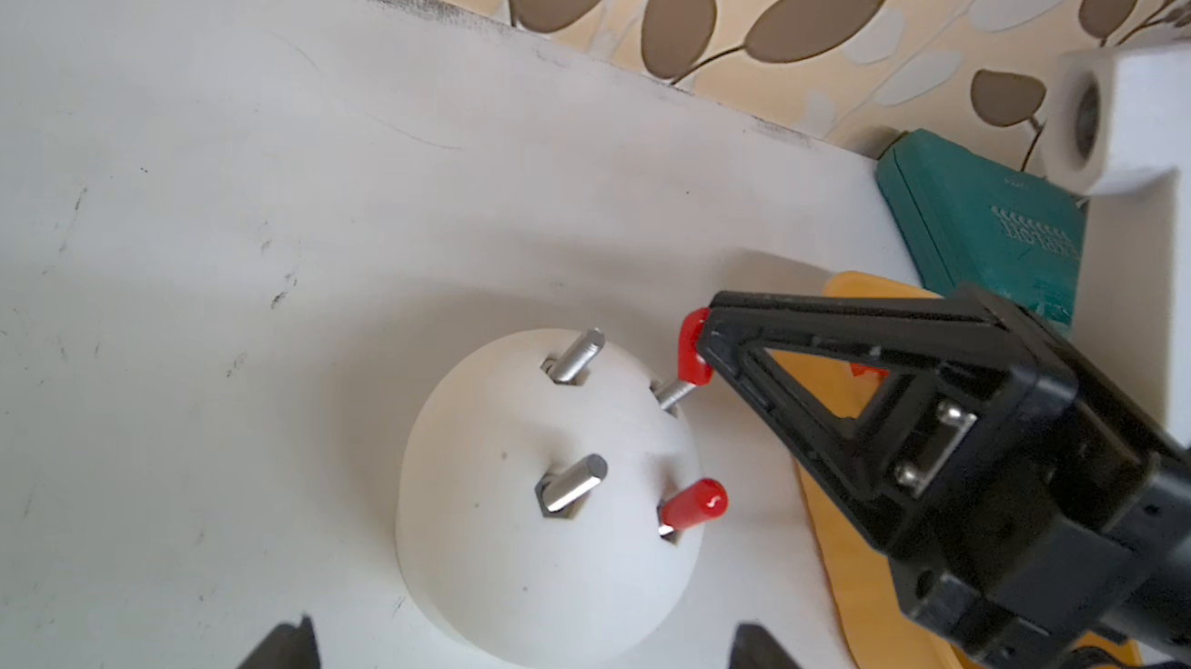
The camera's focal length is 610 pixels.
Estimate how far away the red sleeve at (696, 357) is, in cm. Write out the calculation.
Real size: about 2.4 cm
Edges: (696, 311), (696, 385)
Size in pixels = 385 - 311 = 74 px
Depth = focal length * real size / size in pixels = 610 * 2.4 / 74 = 19.8 cm
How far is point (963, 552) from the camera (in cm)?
16.6
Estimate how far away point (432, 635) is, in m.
0.255
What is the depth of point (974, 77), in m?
0.600
